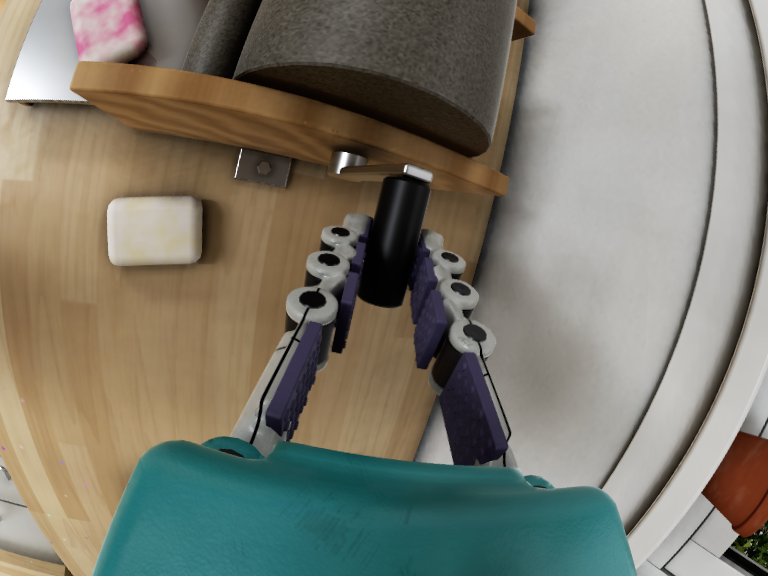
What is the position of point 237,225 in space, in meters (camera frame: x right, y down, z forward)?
(-0.136, -0.058, 0.287)

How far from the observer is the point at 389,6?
0.358 ft

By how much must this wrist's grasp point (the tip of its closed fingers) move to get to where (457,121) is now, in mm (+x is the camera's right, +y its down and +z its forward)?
(35, -72, 5)

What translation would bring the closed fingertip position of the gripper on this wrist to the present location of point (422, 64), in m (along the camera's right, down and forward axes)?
(0.014, -0.083, -0.029)

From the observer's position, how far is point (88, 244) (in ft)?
0.72

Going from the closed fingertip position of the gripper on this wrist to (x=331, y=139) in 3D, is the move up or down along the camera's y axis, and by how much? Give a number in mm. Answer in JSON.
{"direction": "up", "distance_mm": 71}

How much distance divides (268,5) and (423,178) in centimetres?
12.8

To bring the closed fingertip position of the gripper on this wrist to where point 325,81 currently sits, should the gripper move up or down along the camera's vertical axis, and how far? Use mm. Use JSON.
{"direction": "up", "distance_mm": 84}

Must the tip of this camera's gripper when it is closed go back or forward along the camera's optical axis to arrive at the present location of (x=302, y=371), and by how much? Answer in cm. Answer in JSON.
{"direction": "back", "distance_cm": 7.6}

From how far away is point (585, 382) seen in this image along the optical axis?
29.3 cm

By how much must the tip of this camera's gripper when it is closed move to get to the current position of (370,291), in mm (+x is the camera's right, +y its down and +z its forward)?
(-8, 14, -4)

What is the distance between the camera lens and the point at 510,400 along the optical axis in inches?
14.76

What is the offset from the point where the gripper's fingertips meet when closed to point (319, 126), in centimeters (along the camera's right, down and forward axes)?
(-3.5, -7.0, 0.7)

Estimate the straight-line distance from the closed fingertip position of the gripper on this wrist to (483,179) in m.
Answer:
0.11

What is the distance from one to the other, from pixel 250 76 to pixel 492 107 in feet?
0.42

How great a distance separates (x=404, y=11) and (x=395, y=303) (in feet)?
0.43

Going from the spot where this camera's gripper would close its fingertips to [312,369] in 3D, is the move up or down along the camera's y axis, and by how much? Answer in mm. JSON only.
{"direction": "down", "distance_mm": 34}

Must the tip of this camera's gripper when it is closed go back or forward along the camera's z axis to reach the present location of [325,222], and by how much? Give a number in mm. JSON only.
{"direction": "forward", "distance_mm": 178}

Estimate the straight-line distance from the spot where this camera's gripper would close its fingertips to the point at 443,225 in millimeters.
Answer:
262

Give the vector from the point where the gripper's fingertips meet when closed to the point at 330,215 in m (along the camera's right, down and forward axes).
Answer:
(-0.056, -0.060, 0.178)
